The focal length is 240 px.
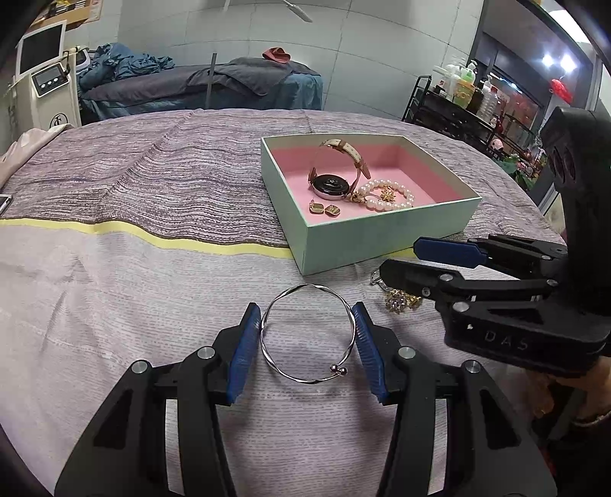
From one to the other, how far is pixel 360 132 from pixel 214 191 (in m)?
0.299

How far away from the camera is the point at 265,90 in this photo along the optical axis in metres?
0.718

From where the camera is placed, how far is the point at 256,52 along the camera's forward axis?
1.119 meters

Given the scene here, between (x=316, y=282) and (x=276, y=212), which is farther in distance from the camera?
(x=276, y=212)

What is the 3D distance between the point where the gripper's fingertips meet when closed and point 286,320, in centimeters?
1.9

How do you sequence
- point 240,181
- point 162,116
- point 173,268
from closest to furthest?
point 173,268 → point 240,181 → point 162,116

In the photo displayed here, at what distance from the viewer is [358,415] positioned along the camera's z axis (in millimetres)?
104

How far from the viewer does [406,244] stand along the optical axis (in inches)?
7.62

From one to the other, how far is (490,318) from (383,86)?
1460 mm

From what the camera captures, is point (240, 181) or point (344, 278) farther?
point (240, 181)

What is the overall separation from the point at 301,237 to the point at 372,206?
0.380 ft

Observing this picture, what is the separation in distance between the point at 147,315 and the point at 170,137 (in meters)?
0.296

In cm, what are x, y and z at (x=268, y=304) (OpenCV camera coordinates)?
(-2.3, 3.7, 14.8)

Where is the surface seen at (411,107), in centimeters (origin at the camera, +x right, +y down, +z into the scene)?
(52.4, -68.2, 91.8)

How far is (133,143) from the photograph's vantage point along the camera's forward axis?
0.271 m

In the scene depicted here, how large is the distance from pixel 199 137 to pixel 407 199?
29.9 centimetres

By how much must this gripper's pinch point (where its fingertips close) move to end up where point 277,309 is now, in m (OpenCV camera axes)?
(-0.017, 0.005, 0.016)

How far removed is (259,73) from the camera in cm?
68.5

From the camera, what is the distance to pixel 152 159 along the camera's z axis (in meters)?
0.242

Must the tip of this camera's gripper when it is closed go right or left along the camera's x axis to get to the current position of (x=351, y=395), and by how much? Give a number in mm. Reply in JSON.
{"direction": "right", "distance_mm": 27}

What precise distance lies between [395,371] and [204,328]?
0.351ft

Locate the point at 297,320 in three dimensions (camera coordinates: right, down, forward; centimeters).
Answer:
(-0.5, 4.6, 14.3)

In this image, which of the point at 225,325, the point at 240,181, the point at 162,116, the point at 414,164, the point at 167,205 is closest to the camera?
the point at 225,325

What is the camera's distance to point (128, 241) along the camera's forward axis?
152mm

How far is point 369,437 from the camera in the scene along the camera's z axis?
9.4cm

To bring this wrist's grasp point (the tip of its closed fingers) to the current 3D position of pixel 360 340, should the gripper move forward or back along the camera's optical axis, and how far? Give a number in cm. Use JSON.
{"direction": "back", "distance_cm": 2.7}

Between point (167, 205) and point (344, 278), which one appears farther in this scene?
point (167, 205)
